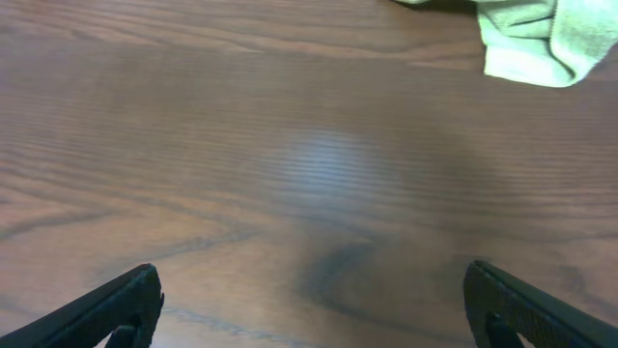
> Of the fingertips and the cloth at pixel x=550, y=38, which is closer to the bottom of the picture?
The fingertips
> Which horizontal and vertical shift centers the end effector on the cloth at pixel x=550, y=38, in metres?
0.227m right and 0.065m up
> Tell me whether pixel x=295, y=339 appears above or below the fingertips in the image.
Below
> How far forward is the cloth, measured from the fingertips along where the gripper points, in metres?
Approx. 0.246m
